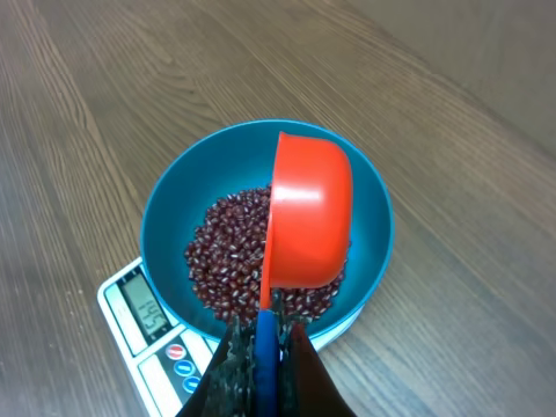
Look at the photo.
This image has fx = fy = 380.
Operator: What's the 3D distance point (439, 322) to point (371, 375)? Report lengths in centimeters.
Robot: 7.2
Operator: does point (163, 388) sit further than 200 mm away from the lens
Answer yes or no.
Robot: yes
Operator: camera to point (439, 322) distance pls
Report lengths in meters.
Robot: 0.306
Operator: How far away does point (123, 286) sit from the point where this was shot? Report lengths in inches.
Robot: 12.7
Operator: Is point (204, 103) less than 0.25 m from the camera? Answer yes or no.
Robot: no
